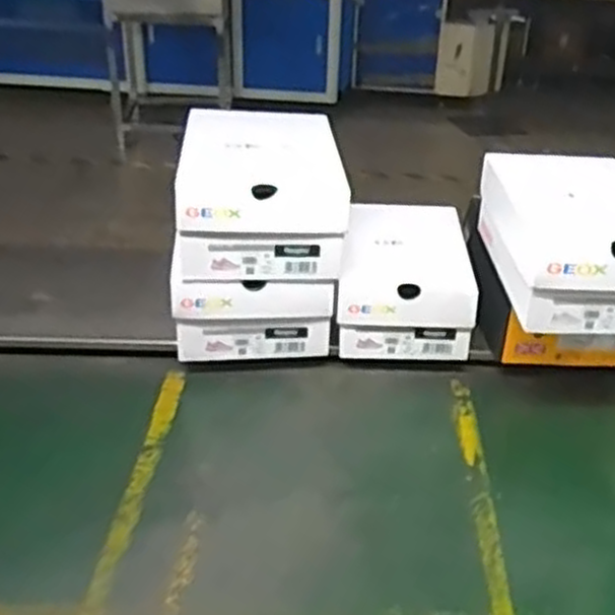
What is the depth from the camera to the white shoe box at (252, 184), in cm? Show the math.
Opposite edges: (174, 196), (351, 197)
Real span across the line of sight ~ 22.6 cm
Apparent span = sqrt((351 - 174)**2 + (197 - 196)**2) = 177 px
Focal length ~ 790 px
Distance = focal length * real span / apparent span = 790 * 22.6 / 177 = 100.9 cm
